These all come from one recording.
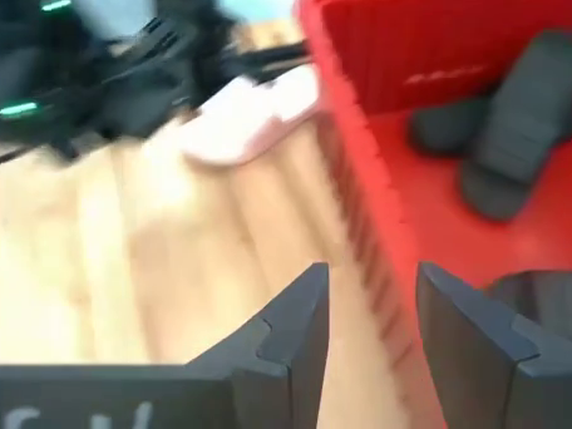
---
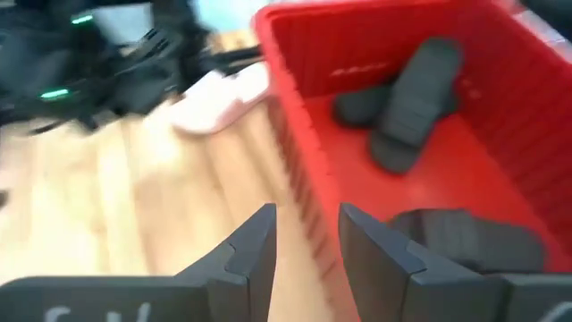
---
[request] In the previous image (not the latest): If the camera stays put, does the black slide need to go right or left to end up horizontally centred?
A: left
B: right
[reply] A
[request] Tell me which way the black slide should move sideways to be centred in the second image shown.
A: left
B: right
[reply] A
